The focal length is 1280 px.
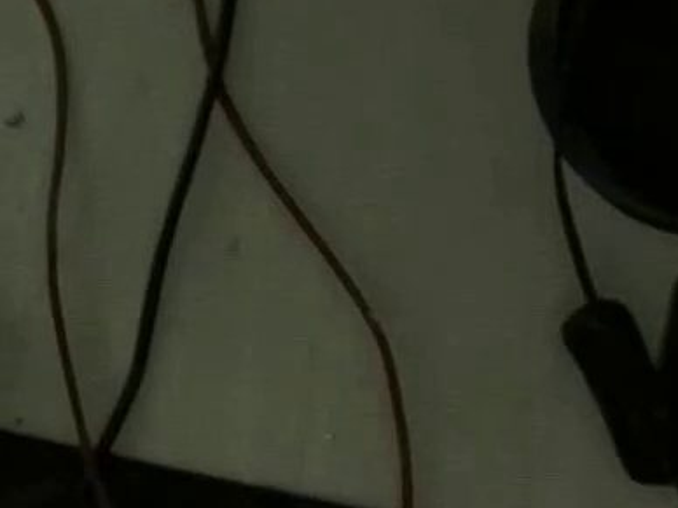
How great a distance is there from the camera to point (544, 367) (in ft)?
1.469

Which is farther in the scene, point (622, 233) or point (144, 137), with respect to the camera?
point (622, 233)

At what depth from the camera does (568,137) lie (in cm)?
43.2

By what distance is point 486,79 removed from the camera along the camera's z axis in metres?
0.442

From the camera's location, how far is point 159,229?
16.74 inches

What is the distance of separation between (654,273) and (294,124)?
0.128 m

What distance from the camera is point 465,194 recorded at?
1.448ft

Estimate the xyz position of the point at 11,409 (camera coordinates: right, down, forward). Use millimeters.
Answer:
(-108, 52, 419)

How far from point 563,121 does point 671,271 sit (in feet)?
0.220

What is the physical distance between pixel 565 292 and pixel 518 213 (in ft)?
0.099

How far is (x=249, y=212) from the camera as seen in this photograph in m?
0.429

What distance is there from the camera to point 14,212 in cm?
41.8

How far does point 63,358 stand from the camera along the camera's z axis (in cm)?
42.0

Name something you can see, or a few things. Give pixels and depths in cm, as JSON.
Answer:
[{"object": "inline block", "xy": [617, 393], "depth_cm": 43.3}]

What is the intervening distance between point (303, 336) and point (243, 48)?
0.322ft

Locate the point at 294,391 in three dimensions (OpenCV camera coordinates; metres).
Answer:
(-0.016, 0.046, 0.434)
